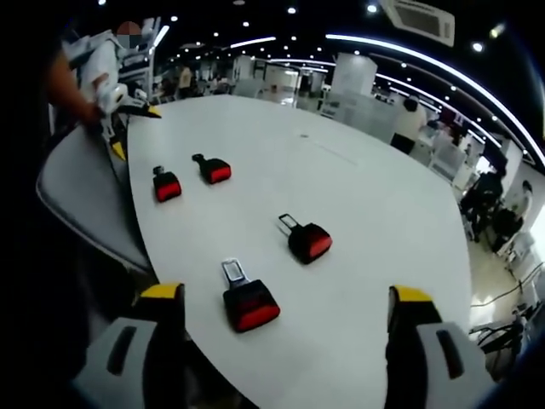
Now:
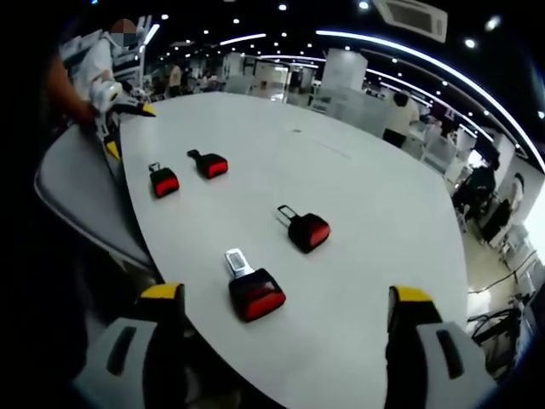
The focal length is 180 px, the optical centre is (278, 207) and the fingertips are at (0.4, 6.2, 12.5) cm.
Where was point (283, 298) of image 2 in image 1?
[278, 311]
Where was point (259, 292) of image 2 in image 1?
[253, 304]
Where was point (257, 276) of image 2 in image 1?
[253, 287]
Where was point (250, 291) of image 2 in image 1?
[245, 303]
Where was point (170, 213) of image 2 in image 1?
[172, 218]
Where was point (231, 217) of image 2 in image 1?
[231, 225]
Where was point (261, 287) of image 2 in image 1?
[255, 299]
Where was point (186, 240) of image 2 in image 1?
[185, 246]
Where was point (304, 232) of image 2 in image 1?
[304, 242]
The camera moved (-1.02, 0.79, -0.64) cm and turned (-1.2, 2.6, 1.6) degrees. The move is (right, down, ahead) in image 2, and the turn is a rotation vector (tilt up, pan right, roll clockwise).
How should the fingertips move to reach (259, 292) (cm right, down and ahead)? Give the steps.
Match in image 1: (253, 304)
Lens distortion: too large to triangulate
Depth by eye ≈ 16.9 cm
Right of the camera ≈ -2.0 cm
Down from the camera ≈ 8.7 cm
Offset = (right, down, depth) − fingertips = (-2.0, 8.7, 16.9) − (0.4, 6.2, 12.5) = (-2.4, 2.5, 4.4) cm
Would closing now pinch that exact spot? no
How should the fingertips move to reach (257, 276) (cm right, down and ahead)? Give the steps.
Match in image 1: (253, 287)
Lens distortion: too large to triangulate
Depth by eye ≈ 18.5 cm
Right of the camera ≈ -2.3 cm
Down from the camera ≈ 7.5 cm
Offset = (right, down, depth) − fingertips = (-2.3, 7.5, 18.5) − (0.4, 6.2, 12.5) = (-2.7, 1.3, 6.0) cm
Would closing now pinch that exact spot? no
